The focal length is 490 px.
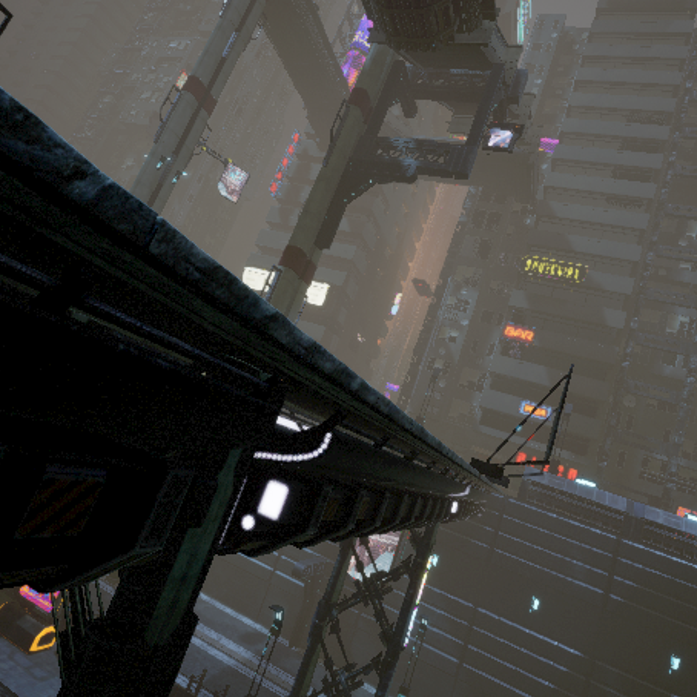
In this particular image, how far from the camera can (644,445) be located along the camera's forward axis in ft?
117

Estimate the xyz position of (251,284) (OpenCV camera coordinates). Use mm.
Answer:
(-10230, -6895, 52649)

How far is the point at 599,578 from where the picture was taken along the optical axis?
83.3 feet

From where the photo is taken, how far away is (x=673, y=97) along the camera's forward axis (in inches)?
1699

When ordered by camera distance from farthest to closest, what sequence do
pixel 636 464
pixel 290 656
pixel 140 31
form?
pixel 140 31, pixel 636 464, pixel 290 656

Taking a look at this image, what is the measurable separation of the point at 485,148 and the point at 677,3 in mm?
40348

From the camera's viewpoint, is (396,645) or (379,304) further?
(379,304)

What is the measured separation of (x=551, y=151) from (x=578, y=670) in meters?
43.3

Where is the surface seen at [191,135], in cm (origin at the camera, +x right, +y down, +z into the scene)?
(-916, -1254, 2893)

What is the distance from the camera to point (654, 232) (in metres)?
39.5

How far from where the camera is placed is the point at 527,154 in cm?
3909

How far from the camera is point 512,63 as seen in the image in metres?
25.0

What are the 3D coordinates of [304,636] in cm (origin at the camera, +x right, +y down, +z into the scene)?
(-249, 1686, 2973)

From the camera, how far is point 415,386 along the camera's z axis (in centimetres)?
4257

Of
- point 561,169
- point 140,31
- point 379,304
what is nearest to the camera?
point 561,169

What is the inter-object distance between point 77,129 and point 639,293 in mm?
75413

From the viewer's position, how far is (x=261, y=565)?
3162 centimetres

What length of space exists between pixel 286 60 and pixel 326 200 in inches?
1078

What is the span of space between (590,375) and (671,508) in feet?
34.9

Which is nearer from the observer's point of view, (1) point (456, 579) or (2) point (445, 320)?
(1) point (456, 579)

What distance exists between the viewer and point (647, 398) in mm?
39490

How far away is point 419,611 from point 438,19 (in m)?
29.1

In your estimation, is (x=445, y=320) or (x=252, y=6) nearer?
(x=252, y=6)
